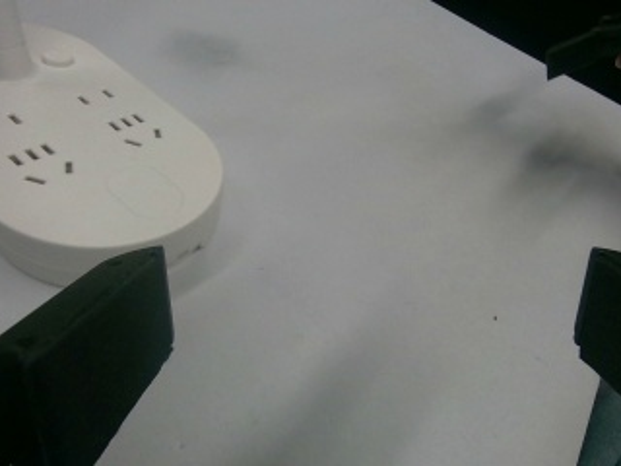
Along the viewing direction, how far away is the surface at x=620, y=296?
[A] 10.8 cm
[B] 3.3 cm
[C] 7.3 cm
[D] 4.9 cm
[C]
When you look at this picture and think about how far things are from the camera, which would you say is nearer, the surface at x=187, y=389 or the surface at x=499, y=298?
[A] the surface at x=499, y=298
[B] the surface at x=187, y=389
[B]
Tell me the distance from the viewpoint to the surface at x=96, y=247.
[A] 16.0 cm
[B] 8.5 cm
[A]
Less than 60 cm between the lens and the surface at x=247, y=61?
[A] Yes
[B] No
[A]
Please tell me the depth of the surface at x=490, y=437 as seen from the camera.
[A] 4.7 cm
[B] 7.4 cm
[C] 11.5 cm
[D] 18.0 cm
[D]
How far away does the surface at x=210, y=418 sit from the point where this was shot?
[A] 16.0 cm
[B] 7.5 cm
[C] 11.0 cm
[A]
How far is the surface at x=96, y=247 from the surface at x=247, y=61?
[A] 41.3 cm
[B] 22.8 cm
[C] 74.9 cm
[B]
distance the surface at x=210, y=418 and the surface at x=499, y=298
[A] 10.4 cm
[B] 6.5 cm
[C] 26.9 cm
[D] 16.8 cm
[D]
